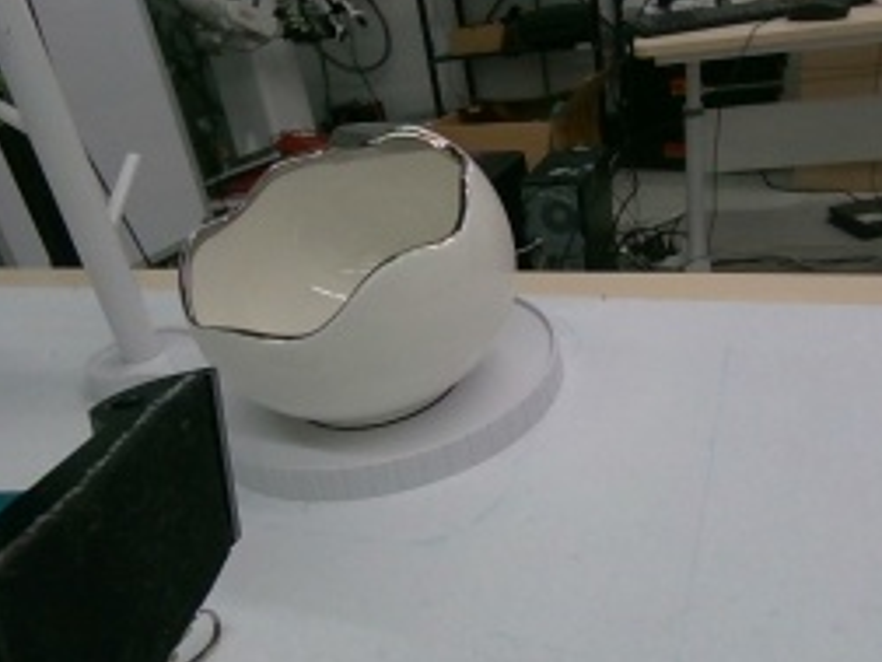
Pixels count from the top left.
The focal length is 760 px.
Let's figure out how wide the white egg-shaped bowl at x=334, y=271 is. (in mm) Tell me briefly. The width of the white egg-shaped bowl at x=334, y=271 is 124mm.
